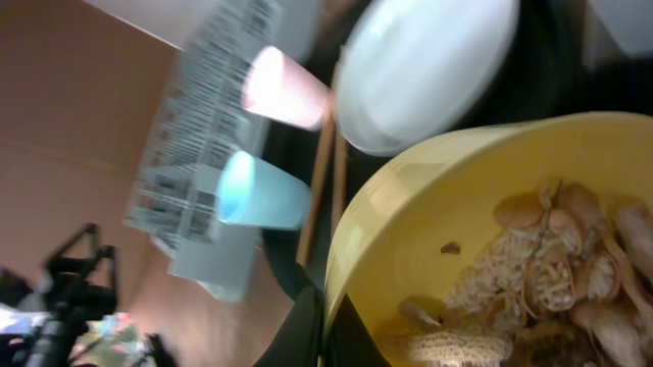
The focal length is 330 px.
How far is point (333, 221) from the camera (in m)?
0.34
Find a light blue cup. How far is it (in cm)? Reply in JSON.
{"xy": [263, 197], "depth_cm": 33.0}
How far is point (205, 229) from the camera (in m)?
0.43
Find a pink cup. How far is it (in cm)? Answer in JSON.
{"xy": [284, 93], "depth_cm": 35.5}
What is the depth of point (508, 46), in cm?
22.6
